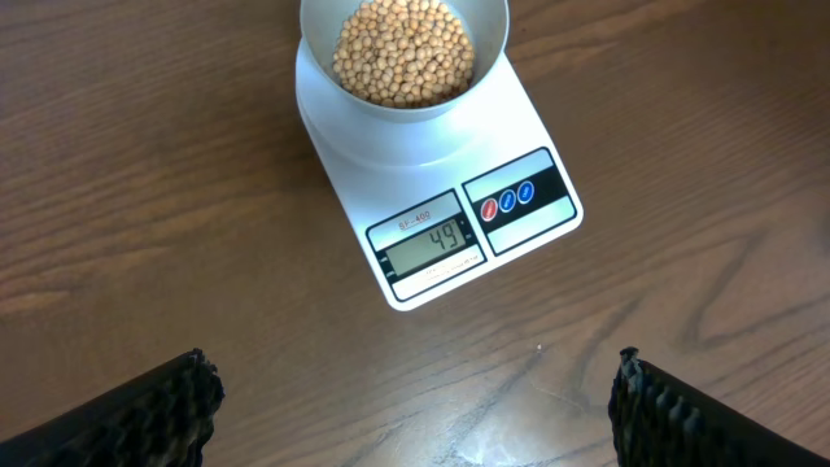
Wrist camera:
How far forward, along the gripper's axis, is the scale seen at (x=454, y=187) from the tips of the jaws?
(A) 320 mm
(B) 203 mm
(B) 203 mm
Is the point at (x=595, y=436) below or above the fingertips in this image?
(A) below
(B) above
(A) below
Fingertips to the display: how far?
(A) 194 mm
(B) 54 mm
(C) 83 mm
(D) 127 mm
(A) 194 mm
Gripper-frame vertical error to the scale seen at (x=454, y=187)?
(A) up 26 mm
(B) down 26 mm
(B) down 26 mm
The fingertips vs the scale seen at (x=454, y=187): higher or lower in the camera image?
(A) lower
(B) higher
(A) lower
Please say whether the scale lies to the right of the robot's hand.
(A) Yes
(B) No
(A) Yes
